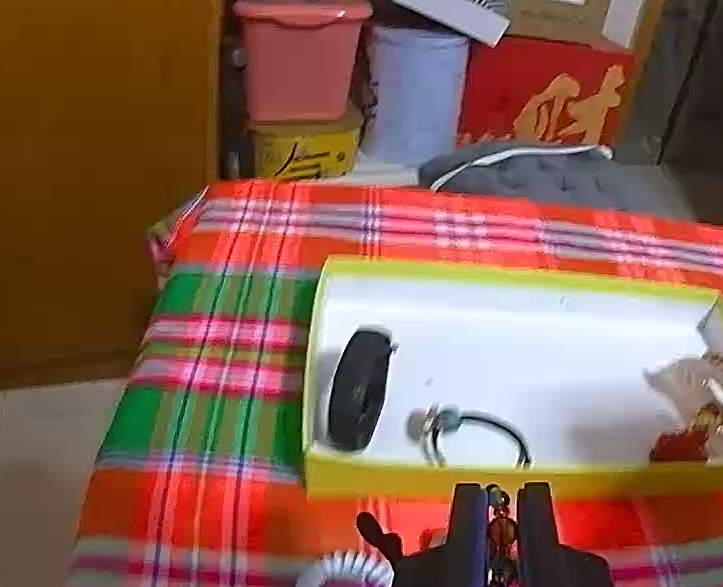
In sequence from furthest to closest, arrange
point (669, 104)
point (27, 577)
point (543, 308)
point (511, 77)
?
point (669, 104) > point (511, 77) > point (27, 577) > point (543, 308)

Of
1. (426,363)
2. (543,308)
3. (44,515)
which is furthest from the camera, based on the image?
(44,515)

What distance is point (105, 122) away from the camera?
70.4 cm

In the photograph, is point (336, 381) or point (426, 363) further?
point (426, 363)

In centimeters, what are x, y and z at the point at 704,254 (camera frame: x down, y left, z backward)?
(-3.9, -30.1, -48.4)

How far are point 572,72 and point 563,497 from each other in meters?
1.116

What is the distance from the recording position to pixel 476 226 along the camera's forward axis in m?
0.479

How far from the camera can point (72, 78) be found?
0.655 m

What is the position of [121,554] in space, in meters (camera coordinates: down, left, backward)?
(0.113, 0.115, -0.248)

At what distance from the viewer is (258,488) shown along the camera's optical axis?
28.3cm

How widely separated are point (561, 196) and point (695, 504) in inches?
29.66

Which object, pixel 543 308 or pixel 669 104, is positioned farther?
pixel 669 104

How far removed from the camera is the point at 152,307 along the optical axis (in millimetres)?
904

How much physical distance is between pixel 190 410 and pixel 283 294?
0.357 ft

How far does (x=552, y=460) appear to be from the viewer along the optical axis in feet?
0.990

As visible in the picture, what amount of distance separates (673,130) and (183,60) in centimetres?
170.3

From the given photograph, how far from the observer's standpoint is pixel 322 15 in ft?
2.942

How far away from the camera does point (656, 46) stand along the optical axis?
1.614 metres

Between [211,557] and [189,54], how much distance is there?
1.974 ft

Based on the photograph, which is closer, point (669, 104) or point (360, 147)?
point (360, 147)

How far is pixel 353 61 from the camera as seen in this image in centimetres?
99.3

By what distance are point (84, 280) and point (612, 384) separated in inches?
29.71

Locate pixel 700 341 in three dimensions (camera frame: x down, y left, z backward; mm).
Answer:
(32, -238, -388)
